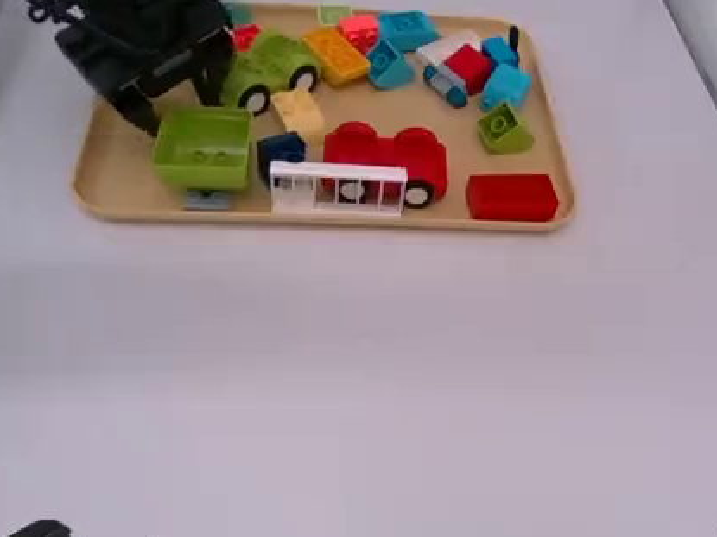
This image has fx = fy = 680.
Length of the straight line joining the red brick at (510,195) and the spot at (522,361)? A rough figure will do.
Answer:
13 cm
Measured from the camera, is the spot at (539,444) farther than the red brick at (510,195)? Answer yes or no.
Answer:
no
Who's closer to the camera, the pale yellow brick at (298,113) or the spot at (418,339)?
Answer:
the spot at (418,339)
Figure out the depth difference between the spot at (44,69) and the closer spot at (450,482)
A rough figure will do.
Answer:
20 cm
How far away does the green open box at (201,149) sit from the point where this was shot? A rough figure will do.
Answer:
51 cm
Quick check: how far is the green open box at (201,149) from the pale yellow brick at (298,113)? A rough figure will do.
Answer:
9 cm
